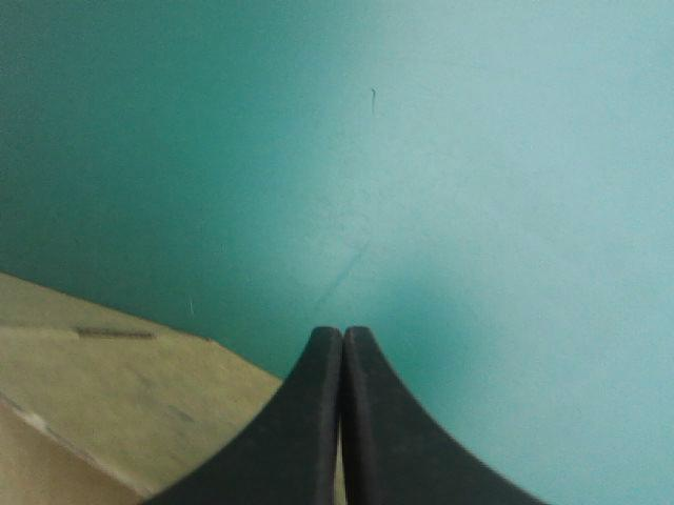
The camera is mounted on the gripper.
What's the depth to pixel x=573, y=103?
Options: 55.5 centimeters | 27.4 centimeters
27.4 centimeters
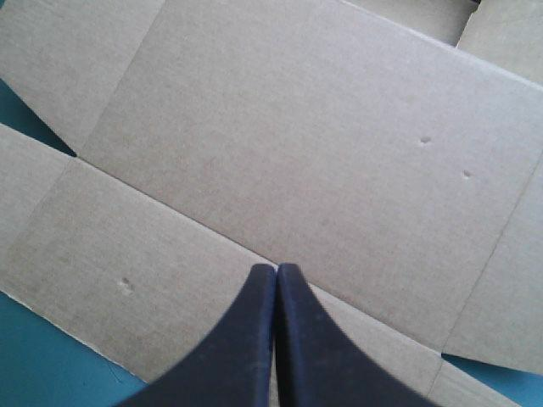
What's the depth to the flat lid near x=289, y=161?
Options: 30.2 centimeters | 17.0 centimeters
30.2 centimeters
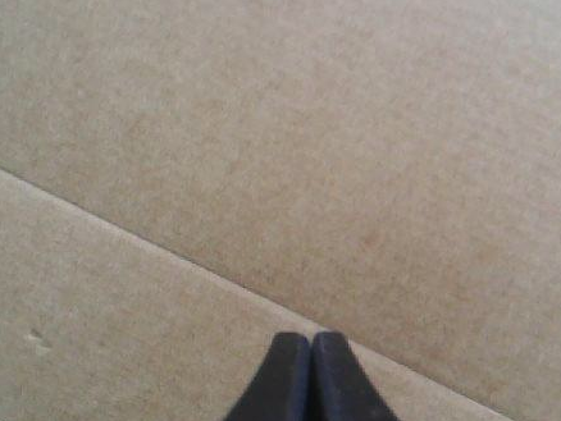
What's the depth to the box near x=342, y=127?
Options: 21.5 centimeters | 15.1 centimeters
21.5 centimeters
